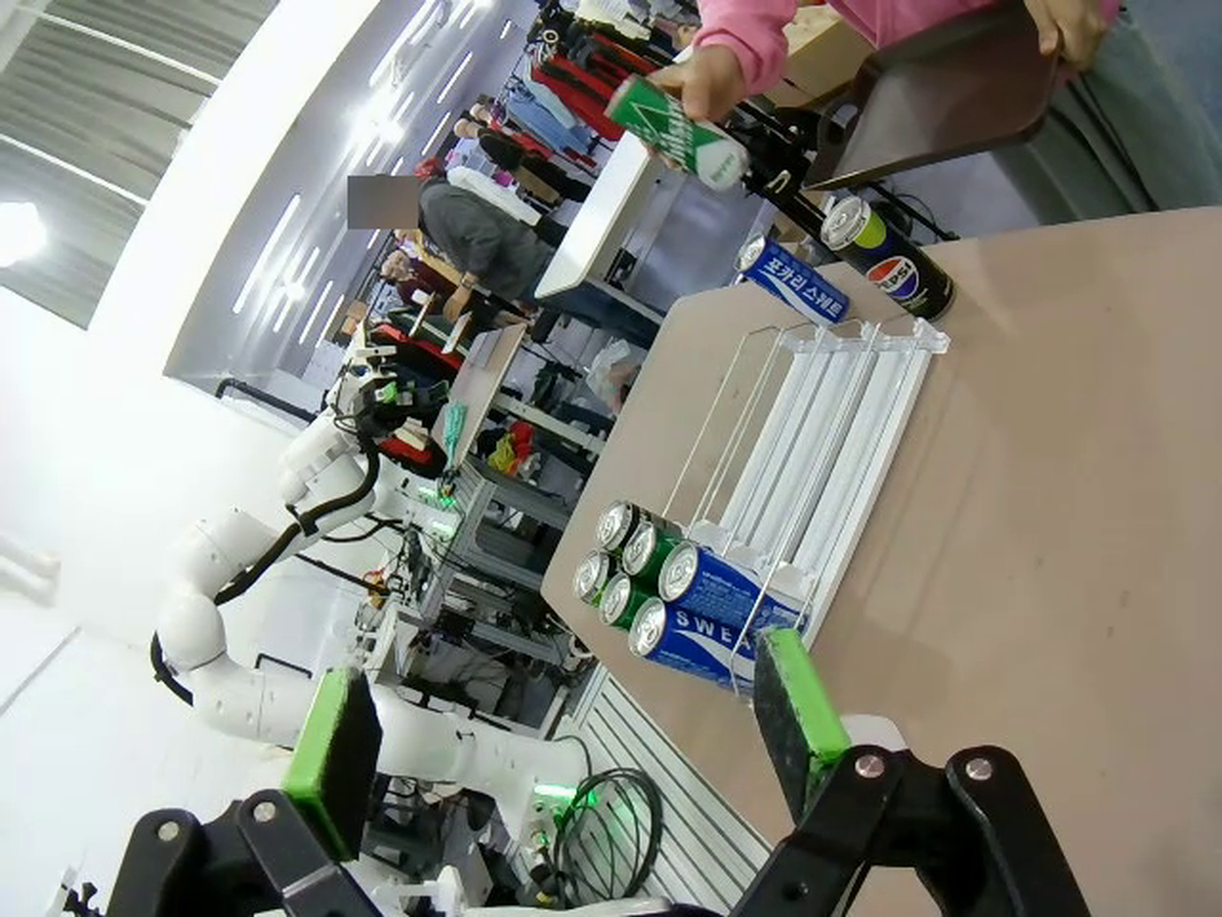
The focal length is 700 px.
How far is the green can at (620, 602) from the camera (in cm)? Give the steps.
True span ~ 4.5 cm
Opposite edges: (605, 623), (634, 585)
Span in pixels = sqrt((634 - 605)**2 + (623 - 585)**2) = 48 px
Depth = focal length * true span / span in pixels = 700 * 4.5 / 48 = 65.6 cm
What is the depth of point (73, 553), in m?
3.554
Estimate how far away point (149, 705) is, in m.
3.267
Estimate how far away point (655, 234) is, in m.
4.303
